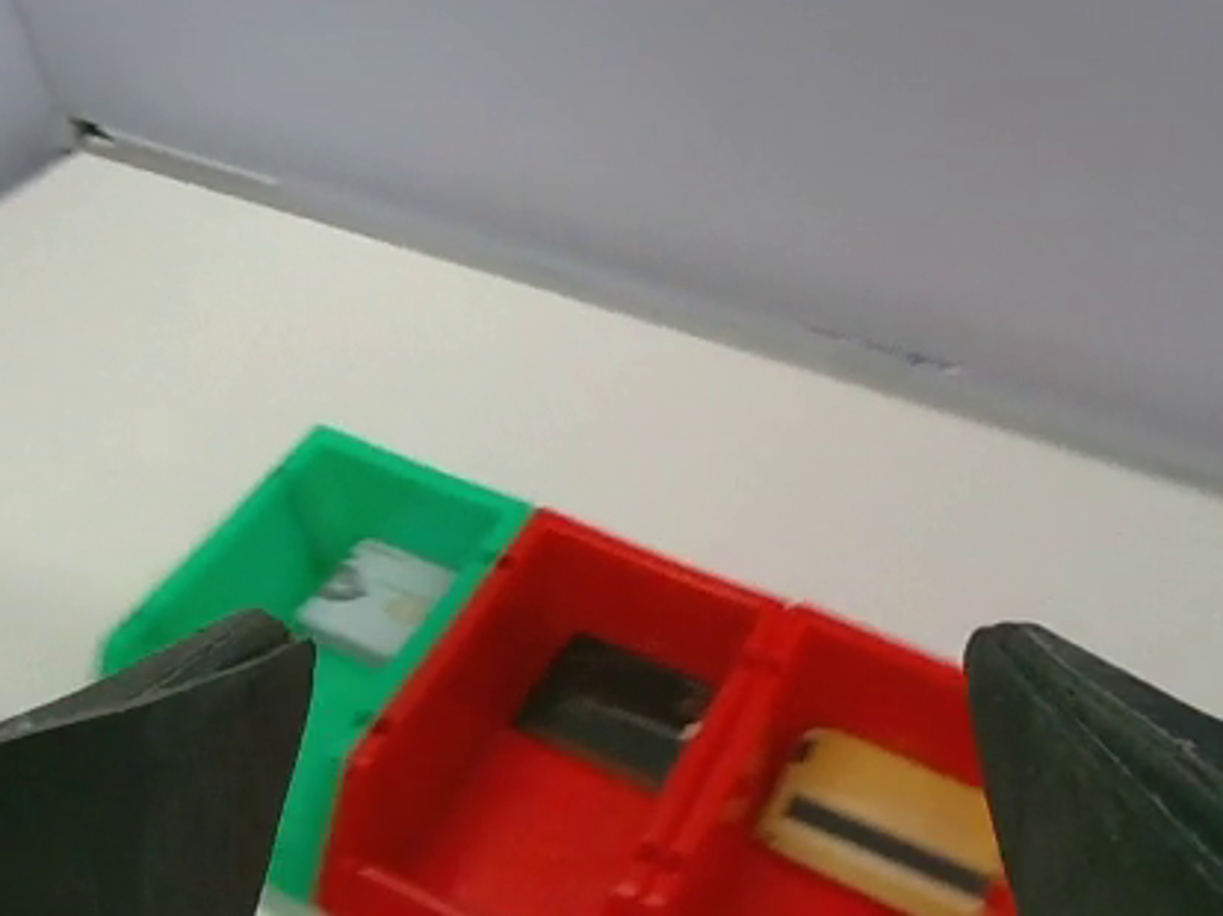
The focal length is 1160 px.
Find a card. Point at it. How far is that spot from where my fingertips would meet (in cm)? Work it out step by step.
Where the fingertips would meet: pixel (634, 639), depth ≈ 14.9 cm
Card: pixel (861, 814), depth ≈ 47.2 cm
Ahead = object depth − fingertip depth = 47.2 − 14.9 = 32.3 cm
Right of the fingertips ≈ 8.7 cm
Down from the fingertips ≈ 11.2 cm
Total distance = √(ahead² + right² + down²) = √(32.3² + 8.7² + 11.2²) = 35.3 cm
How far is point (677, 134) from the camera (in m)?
0.66
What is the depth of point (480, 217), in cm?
77.7
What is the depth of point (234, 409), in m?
0.67
